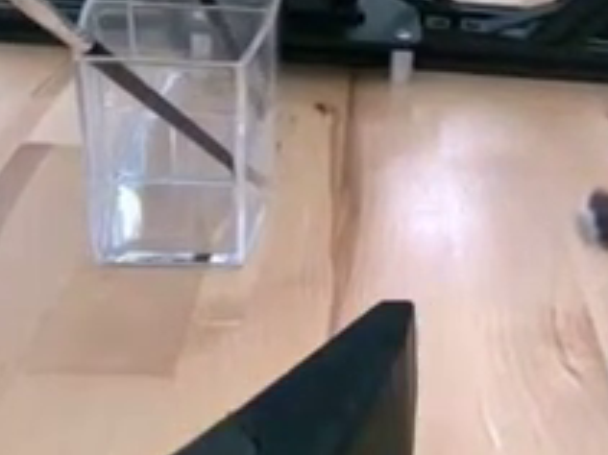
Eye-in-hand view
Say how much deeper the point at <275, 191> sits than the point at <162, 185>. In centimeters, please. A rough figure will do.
Approx. 6 cm.
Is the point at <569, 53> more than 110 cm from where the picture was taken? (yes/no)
No.
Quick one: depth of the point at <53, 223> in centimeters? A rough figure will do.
Approx. 38 cm.
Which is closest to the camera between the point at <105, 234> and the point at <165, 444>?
The point at <165, 444>.
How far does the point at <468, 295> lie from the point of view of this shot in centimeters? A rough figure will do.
Approx. 34 cm.
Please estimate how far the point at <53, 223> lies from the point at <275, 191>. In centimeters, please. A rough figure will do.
Approx. 9 cm.
